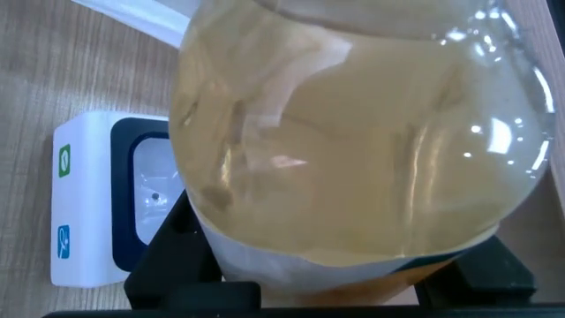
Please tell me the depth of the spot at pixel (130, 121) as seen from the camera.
About 18.3 centimeters.

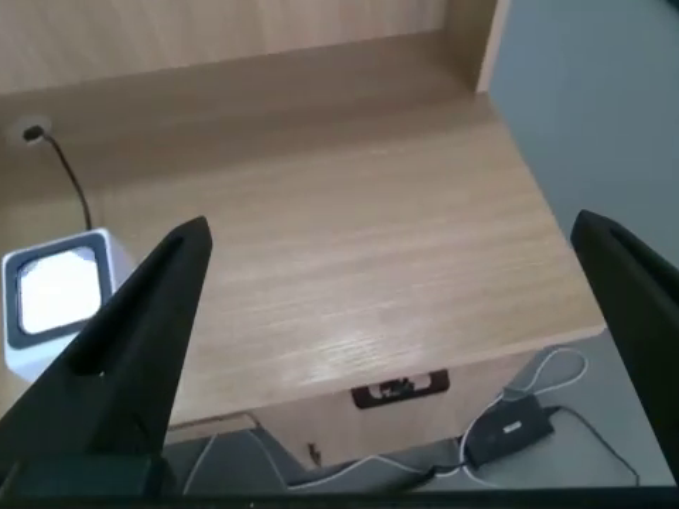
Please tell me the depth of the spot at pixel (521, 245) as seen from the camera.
About 50.8 centimeters.

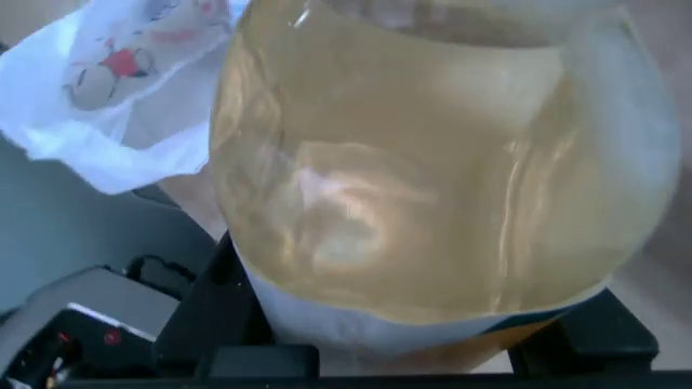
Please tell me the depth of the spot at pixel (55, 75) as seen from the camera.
About 34.9 centimeters.

